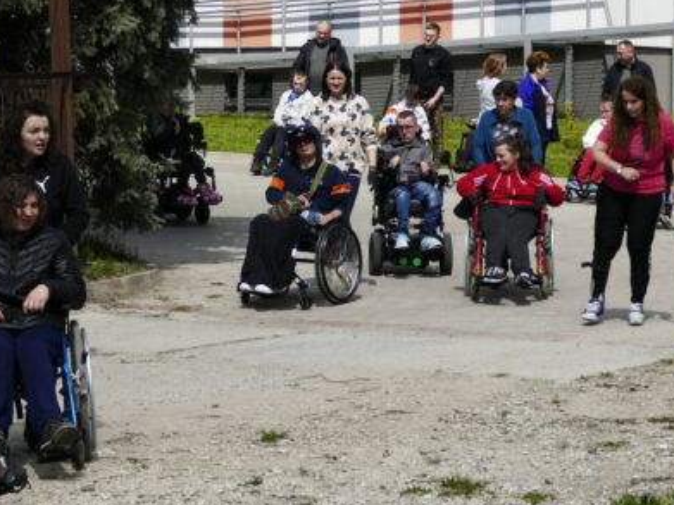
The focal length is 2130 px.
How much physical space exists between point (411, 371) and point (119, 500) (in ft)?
13.3

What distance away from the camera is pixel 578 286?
57.8ft

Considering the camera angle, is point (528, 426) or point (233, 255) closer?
point (528, 426)

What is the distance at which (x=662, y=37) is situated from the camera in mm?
33367

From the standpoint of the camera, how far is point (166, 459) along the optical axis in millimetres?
10257

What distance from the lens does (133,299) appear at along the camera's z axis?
17272 mm

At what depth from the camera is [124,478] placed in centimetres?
980

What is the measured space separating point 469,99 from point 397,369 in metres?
21.4

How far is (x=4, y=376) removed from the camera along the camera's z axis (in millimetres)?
9867

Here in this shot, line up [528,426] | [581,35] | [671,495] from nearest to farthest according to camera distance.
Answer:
[671,495] → [528,426] → [581,35]

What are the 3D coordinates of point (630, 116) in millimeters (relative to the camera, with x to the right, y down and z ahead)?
(2057, -956, 14980)

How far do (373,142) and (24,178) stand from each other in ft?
26.5

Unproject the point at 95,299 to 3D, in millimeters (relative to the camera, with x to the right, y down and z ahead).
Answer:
(-1931, 372, 17051)

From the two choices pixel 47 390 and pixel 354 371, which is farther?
pixel 354 371

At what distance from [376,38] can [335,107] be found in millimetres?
17459

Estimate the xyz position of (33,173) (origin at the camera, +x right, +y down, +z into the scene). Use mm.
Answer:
(-1602, -419, 11253)

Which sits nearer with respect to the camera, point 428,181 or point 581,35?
point 428,181

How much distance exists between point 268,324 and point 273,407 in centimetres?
390

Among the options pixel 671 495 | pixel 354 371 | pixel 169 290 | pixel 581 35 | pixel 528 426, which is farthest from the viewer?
pixel 581 35

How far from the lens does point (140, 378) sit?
13.1 metres

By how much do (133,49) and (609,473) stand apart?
9.41 metres

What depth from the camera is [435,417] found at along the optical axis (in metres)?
11.3

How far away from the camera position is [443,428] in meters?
11.0
